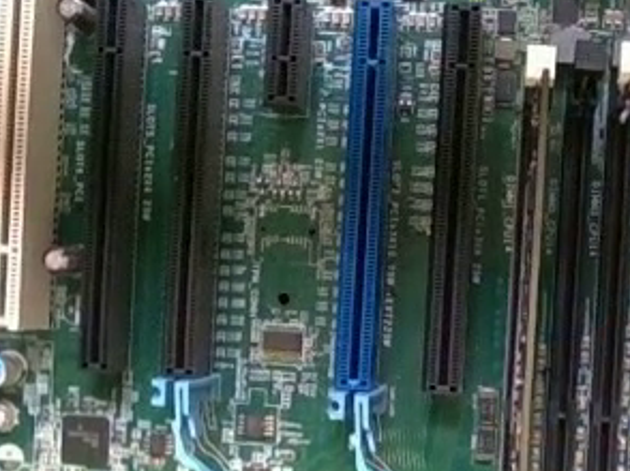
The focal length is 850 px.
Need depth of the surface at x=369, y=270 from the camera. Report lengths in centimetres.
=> I'd estimate 20 cm.
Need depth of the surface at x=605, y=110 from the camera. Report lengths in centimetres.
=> I'd estimate 19 cm.
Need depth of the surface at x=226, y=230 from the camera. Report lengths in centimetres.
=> I'd estimate 21 cm.
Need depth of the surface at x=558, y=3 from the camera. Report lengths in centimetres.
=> I'd estimate 20 cm.
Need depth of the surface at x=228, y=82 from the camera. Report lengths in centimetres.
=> I'd estimate 21 cm.
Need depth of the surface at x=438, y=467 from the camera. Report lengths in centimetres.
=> I'd estimate 20 cm.
